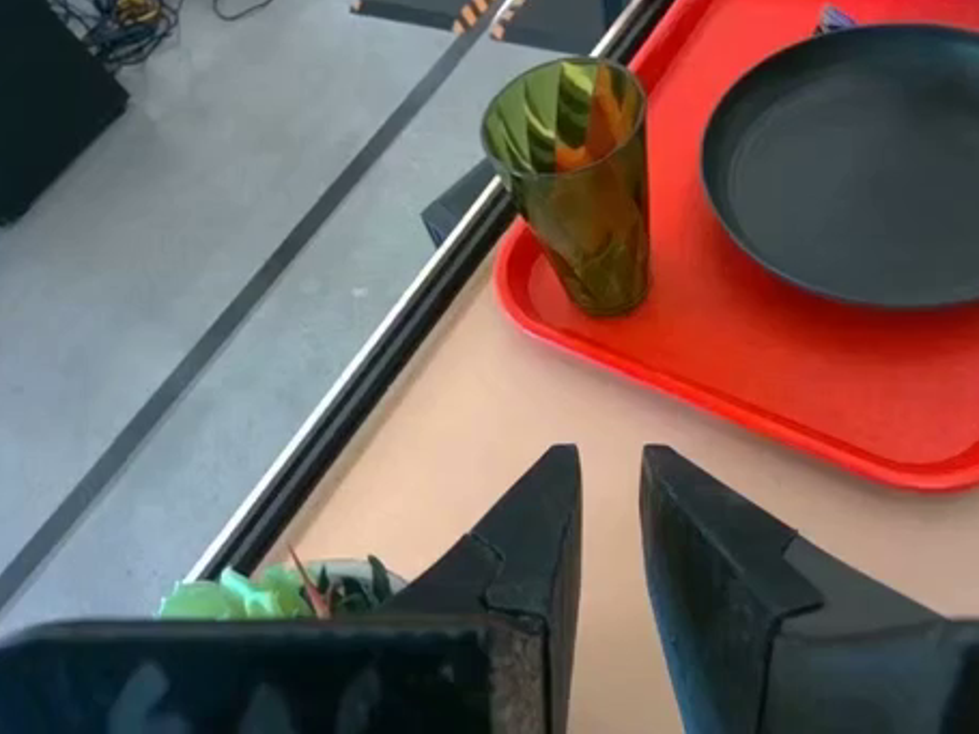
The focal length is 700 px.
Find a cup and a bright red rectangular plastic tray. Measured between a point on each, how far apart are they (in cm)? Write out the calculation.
Cup: pixel (566, 113), depth ≈ 42.9 cm
Bright red rectangular plastic tray: pixel (906, 392), depth ≈ 41.6 cm
Difference in the image plane ≈ 26.6 cm
Depth difference = 42.9 - 41.6 = 1.3 cm
Distance = √(difference in the image plane² + depth difference²) = √(26.6² + 1.3²) = 26.6 cm
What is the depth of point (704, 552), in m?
0.07
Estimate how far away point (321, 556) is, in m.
0.46
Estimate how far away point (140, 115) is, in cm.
245.2
